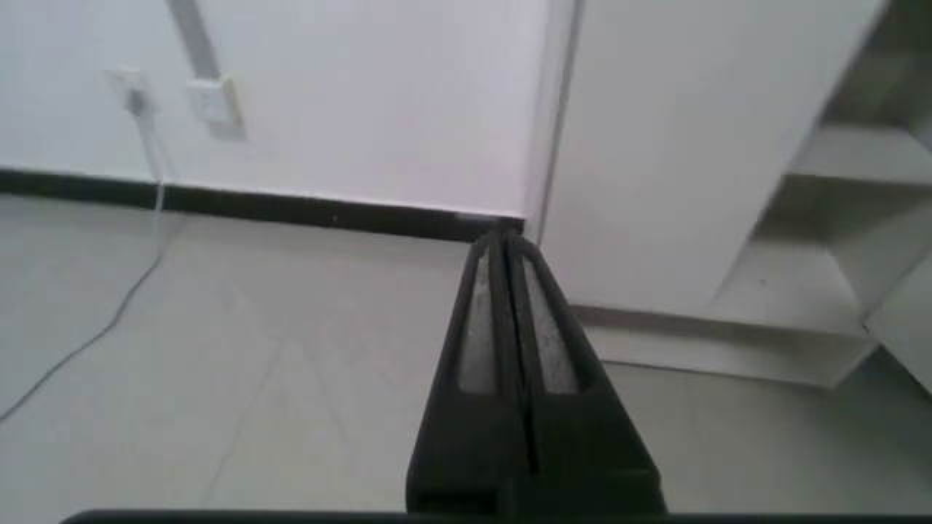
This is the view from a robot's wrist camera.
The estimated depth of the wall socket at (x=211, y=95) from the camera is 28.0 in.
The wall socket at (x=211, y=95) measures 2.7 in across.
